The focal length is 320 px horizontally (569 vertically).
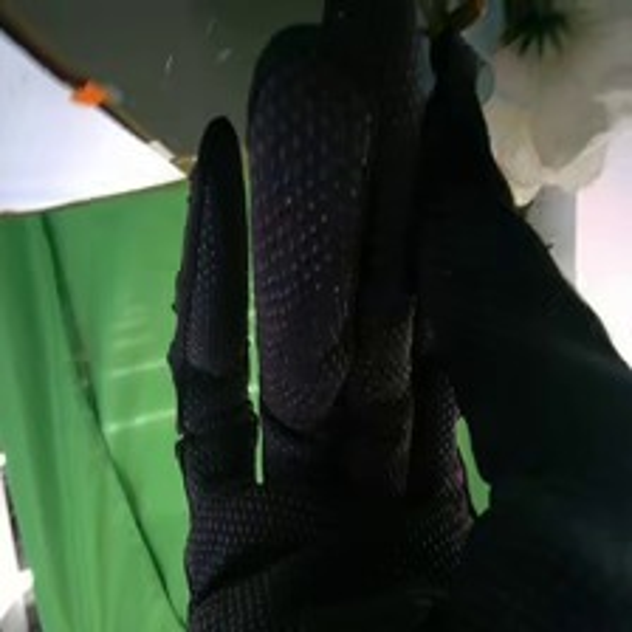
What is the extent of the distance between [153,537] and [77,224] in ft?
2.361

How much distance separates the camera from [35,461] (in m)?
1.122

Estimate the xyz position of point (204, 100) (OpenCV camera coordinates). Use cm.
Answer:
(-5.7, -6.0, 15.8)

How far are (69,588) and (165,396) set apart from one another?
53.8 centimetres

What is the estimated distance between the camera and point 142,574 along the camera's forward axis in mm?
1259

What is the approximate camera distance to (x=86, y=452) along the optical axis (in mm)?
1158

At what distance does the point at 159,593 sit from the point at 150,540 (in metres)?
0.137

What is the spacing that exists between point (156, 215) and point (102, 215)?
183 millimetres

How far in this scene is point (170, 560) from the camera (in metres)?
1.285

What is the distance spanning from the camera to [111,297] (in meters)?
1.136

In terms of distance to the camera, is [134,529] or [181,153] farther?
[134,529]

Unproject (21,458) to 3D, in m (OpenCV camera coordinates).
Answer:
(-1.044, 0.285, 1.109)

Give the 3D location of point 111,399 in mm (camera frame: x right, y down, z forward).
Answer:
(-765, 177, 1165)

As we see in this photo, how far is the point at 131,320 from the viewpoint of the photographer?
1152 mm

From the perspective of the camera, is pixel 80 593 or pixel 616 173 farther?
pixel 616 173

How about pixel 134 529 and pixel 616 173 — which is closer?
pixel 134 529

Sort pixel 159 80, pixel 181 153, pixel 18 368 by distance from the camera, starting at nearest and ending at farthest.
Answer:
pixel 159 80 < pixel 181 153 < pixel 18 368

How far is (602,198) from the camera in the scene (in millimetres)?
2340

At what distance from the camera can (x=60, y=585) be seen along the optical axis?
3.857ft

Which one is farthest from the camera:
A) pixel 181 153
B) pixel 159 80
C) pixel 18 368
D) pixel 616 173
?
pixel 616 173

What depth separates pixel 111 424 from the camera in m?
1.173

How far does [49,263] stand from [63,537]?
56.8cm

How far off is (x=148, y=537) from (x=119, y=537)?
0.099 meters
